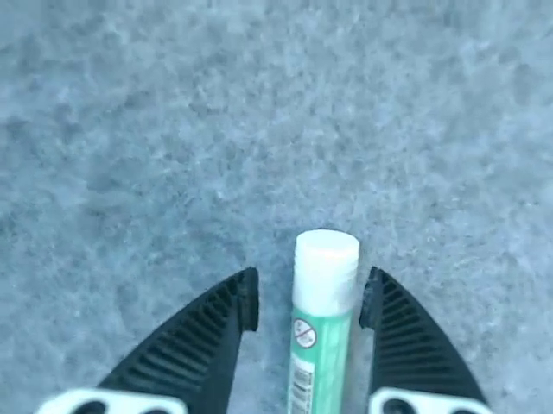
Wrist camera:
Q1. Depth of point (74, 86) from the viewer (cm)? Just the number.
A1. 12.7

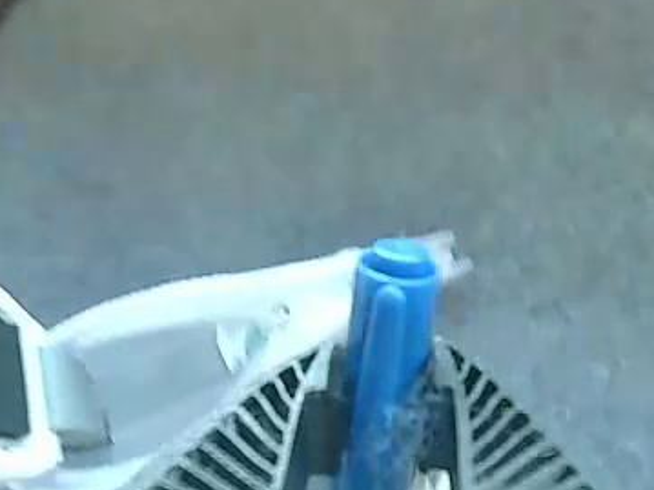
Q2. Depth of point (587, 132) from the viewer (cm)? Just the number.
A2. 44.6

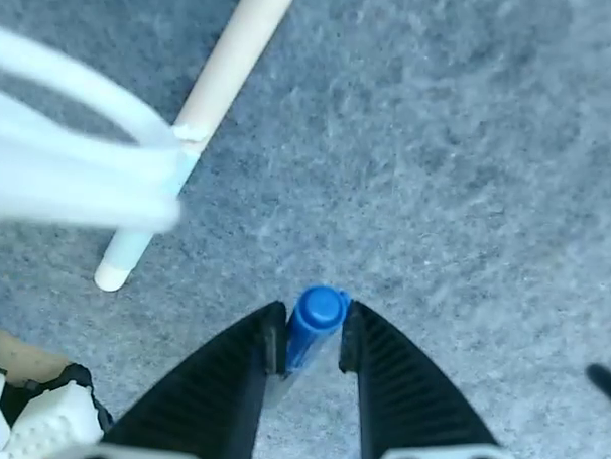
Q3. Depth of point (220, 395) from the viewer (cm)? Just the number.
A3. 9.3

